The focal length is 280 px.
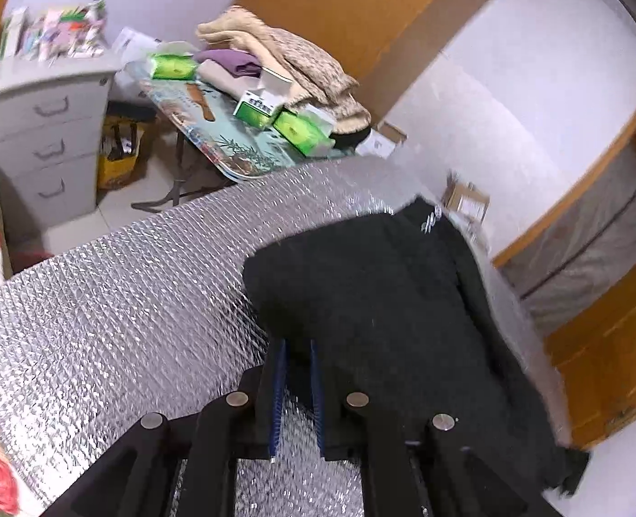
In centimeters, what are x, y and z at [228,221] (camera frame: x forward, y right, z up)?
(19.7, -6.5, 2.8)

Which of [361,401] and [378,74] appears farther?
[378,74]

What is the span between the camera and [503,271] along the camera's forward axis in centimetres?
153.7

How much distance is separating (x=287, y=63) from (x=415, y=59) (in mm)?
725

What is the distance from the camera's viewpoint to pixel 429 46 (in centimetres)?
92.4

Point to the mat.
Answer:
(121, 307)

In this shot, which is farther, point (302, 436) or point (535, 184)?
point (535, 184)

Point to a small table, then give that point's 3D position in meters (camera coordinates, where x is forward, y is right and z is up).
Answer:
(230,157), at (0.471, -0.157, 0.187)

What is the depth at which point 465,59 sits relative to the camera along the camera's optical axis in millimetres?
1018

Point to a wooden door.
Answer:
[612,361]

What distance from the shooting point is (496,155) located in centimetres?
114.5

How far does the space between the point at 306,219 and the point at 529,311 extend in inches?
77.93

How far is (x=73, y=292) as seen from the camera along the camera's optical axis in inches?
3.96

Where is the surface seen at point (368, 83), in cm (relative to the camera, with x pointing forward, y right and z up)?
(90.6, 19.9, 66.5)

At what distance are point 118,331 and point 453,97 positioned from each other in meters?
1.570

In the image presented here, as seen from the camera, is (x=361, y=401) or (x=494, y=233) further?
(x=494, y=233)

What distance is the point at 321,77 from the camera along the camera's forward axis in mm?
624

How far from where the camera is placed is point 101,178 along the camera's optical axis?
30.15 inches

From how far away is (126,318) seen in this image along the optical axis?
0.114m

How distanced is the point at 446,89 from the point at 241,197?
1.439 m
